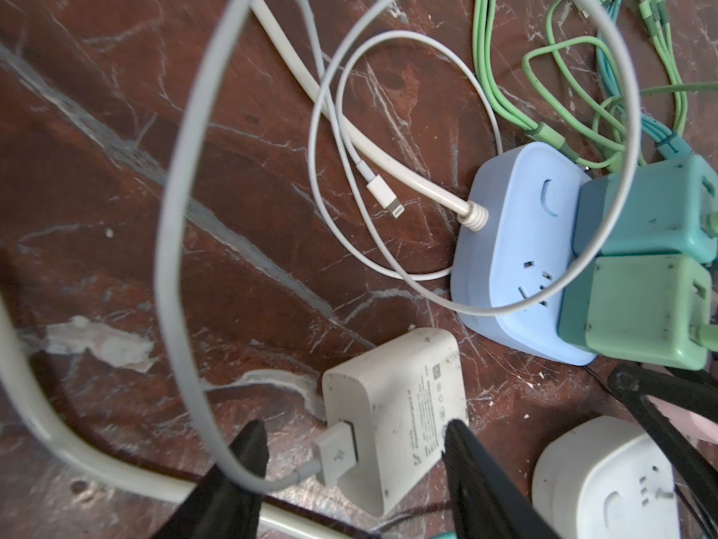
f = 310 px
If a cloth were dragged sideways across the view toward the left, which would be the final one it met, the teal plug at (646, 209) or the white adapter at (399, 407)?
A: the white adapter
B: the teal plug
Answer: A
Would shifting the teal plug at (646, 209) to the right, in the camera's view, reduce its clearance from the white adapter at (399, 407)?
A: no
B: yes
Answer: A
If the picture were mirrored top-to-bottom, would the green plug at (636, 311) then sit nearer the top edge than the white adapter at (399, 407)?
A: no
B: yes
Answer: A
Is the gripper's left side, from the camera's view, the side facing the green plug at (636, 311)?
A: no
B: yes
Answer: A
